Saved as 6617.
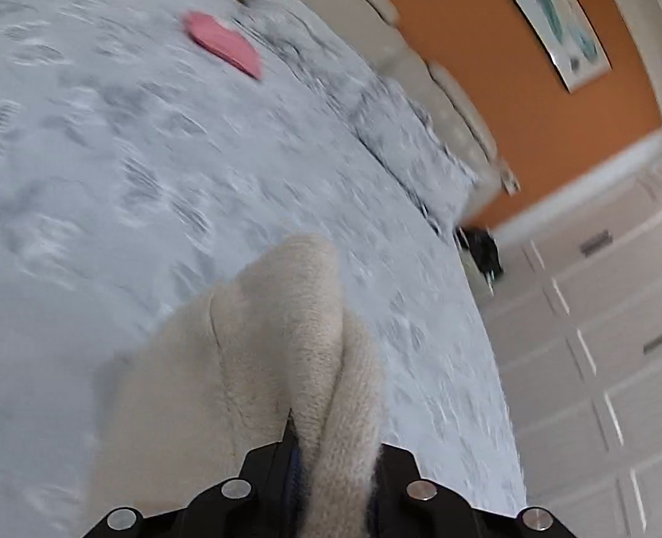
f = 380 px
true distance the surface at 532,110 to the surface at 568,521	84.5 in.
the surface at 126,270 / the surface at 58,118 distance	8.4 in.
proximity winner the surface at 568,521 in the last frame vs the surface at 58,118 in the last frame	The surface at 58,118 in the last frame.
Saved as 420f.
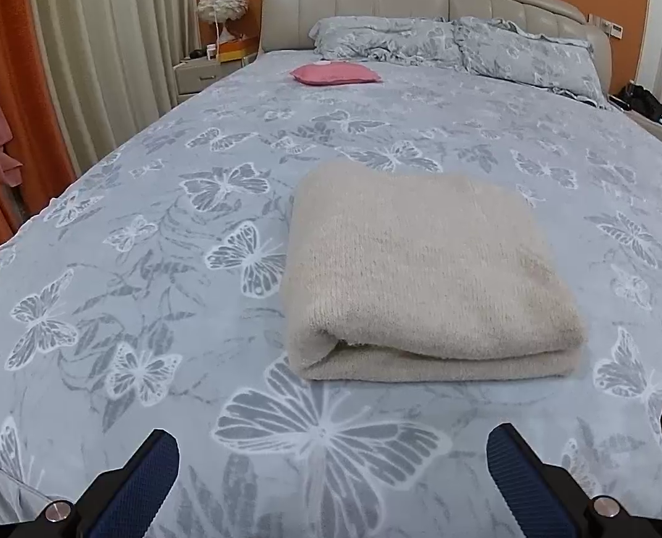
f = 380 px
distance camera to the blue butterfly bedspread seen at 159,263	15.2 in.
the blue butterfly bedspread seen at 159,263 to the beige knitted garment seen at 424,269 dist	11.0 in.
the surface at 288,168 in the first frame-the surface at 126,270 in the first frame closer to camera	The surface at 126,270 in the first frame.
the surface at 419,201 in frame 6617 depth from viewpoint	59.2 in.
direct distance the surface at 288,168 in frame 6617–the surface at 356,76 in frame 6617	33.4 in.
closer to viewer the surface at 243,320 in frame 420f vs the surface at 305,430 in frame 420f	The surface at 305,430 in frame 420f.
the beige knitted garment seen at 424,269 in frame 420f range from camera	10.7 in.
